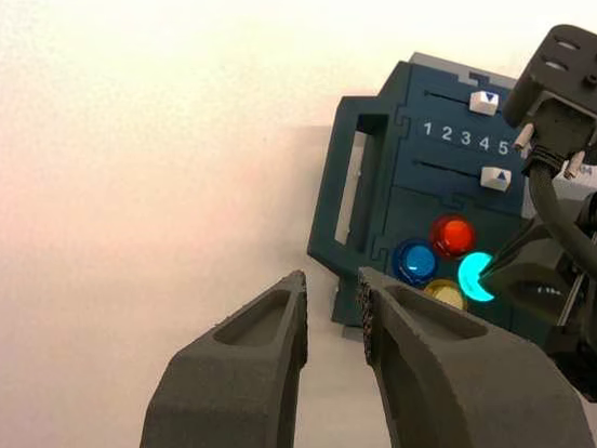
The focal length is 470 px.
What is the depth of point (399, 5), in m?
0.46
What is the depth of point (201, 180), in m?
0.40
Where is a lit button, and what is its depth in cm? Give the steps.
Pixel: (475, 275)
Endpoints: (473, 252), (476, 301)
Apparent size = sqrt((476 - 473)^2 + (301 - 252)^2) = 49 px
Actual size ≈ 3.3 cm
Distance = focal length * actual size / apparent size = 470 * 3.3 / 49 = 31.7 cm
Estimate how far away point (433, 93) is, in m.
0.35
